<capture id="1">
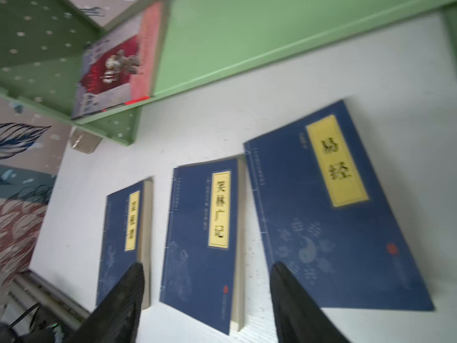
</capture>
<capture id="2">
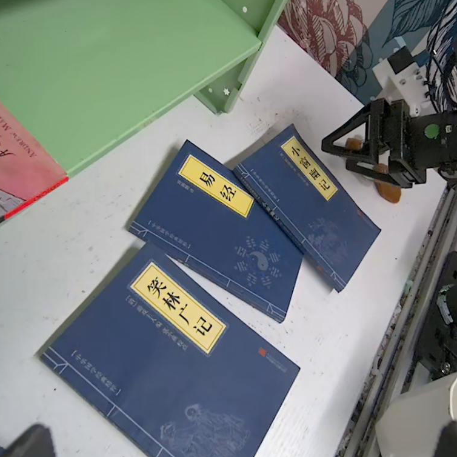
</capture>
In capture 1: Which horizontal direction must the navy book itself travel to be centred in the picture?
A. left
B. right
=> A
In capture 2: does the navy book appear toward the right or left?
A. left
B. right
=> A
